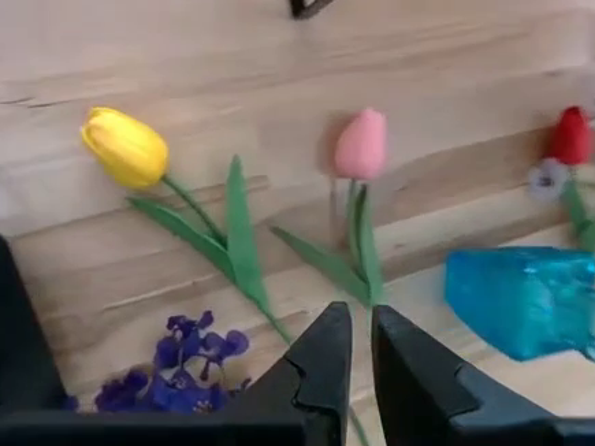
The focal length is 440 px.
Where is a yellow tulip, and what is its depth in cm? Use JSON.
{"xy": [126, 145], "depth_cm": 22.8}
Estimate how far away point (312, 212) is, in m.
0.305
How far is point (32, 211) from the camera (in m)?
0.245
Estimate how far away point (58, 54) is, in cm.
23.5
